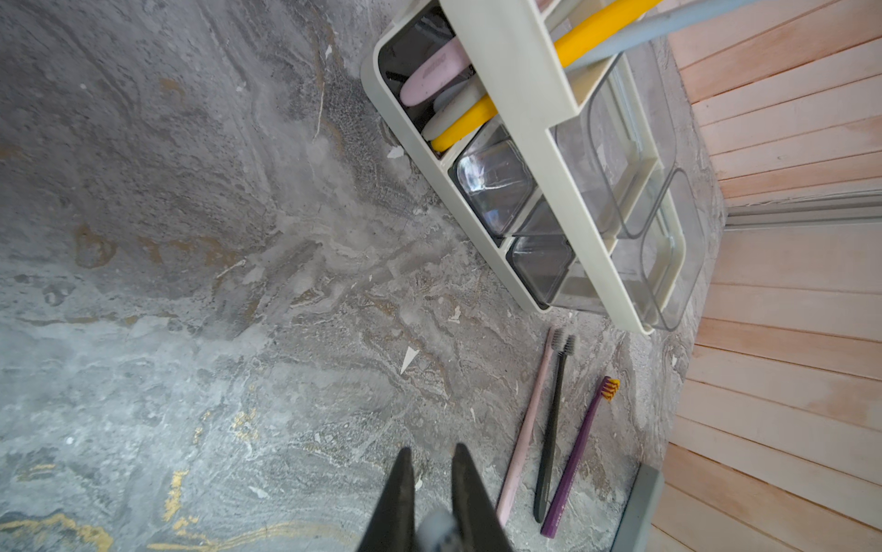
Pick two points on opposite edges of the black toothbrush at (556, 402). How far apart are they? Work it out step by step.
Physical size ≈ 17.7 cm
Opposite edges: (536, 520), (569, 335)
Apparent size = sqrt((569 - 536)^2 + (520 - 335)^2) = 188 px
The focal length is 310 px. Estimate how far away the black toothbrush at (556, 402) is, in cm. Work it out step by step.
Distance = focal length * physical size / apparent size = 310 * 17.7 / 188 = 29.2 cm
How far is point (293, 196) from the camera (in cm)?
17.0
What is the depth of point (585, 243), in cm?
16.5
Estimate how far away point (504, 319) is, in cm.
27.0
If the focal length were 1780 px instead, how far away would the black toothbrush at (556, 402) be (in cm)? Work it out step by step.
Distance = focal length * physical size / apparent size = 1780 * 17.7 / 188 = 167.6 cm
